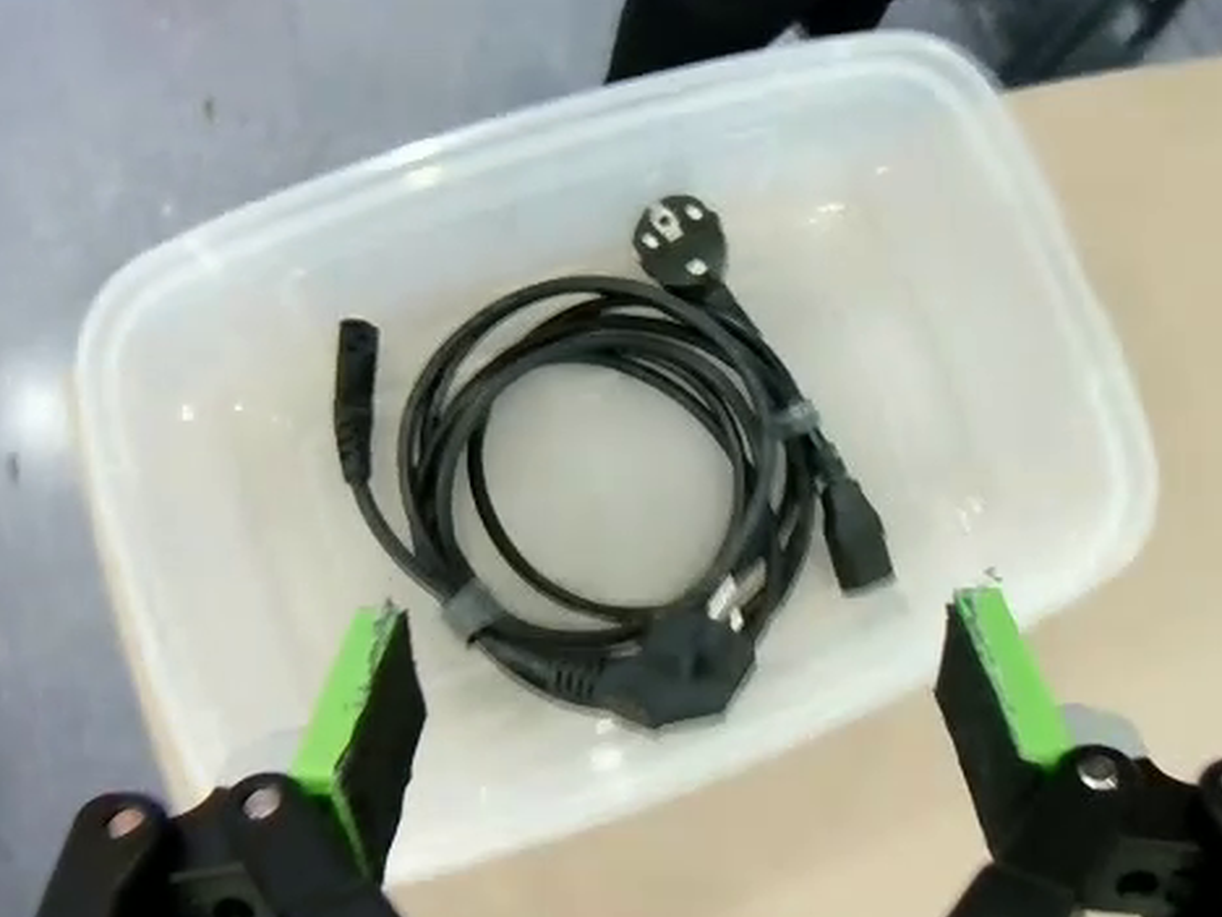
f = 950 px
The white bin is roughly 22 cm across.
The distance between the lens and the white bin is 40 cm.
